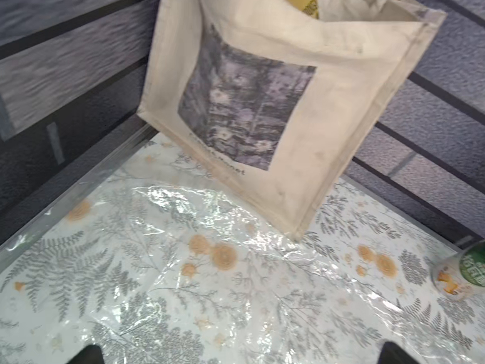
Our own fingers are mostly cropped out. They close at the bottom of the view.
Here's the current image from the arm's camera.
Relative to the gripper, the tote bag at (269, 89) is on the right.
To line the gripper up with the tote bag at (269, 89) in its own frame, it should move 3.6cm to the right and 4.9cm up.
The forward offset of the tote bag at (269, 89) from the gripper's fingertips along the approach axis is 25.9cm.
